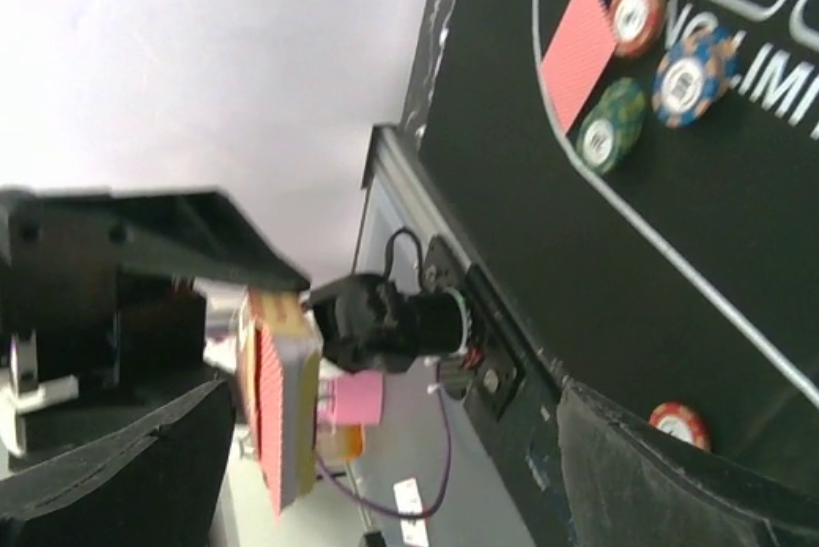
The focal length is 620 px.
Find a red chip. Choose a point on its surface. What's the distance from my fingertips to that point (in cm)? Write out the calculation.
Where the fingertips would meet: at (393, 392), depth ~ 14.9 cm
Red chip: at (673, 418), depth ~ 35.1 cm
Ahead = object depth - fingertip depth = 35.1 - 14.9 = 20.2 cm
Right of the fingertips ~ 15.8 cm
Down from the fingertips ~ 4.2 cm
Total distance = sqrt(ahead**2 + right**2 + down**2) = sqrt(20.2**2 + 15.8**2 + 4.2**2) = 26.0 cm
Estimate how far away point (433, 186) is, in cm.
65.4
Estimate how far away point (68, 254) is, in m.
0.254
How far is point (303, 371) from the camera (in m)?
0.217
